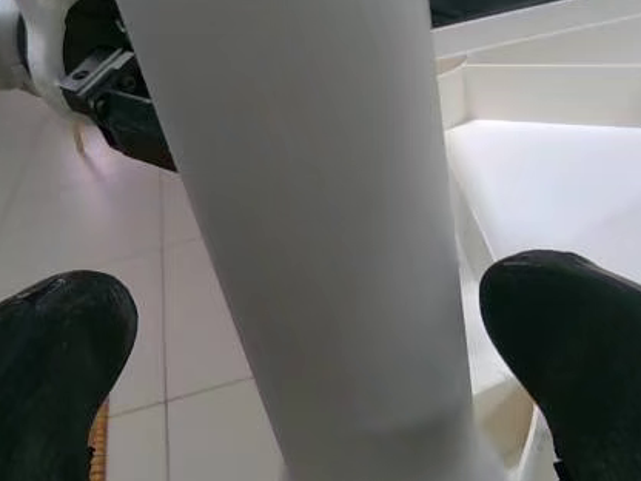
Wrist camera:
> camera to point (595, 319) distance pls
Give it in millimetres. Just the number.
81
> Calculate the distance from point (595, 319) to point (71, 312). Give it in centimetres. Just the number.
6.7
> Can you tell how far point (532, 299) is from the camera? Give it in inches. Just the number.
3.7
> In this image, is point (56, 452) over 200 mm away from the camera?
no
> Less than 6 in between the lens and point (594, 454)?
yes
